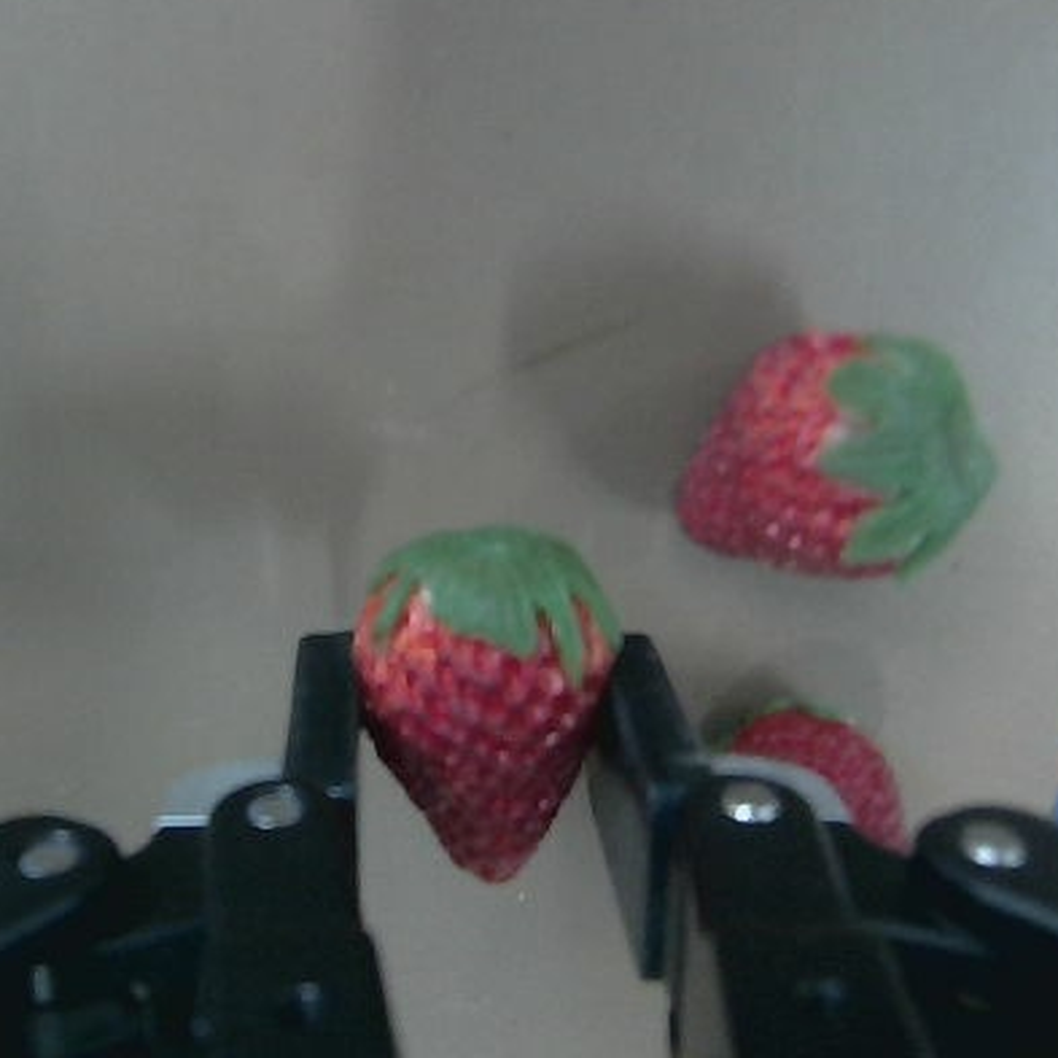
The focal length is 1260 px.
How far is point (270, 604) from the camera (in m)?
0.169
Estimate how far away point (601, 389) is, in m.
0.165
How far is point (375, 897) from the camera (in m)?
0.195
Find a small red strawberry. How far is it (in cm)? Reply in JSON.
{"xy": [488, 639], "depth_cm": 14.5}
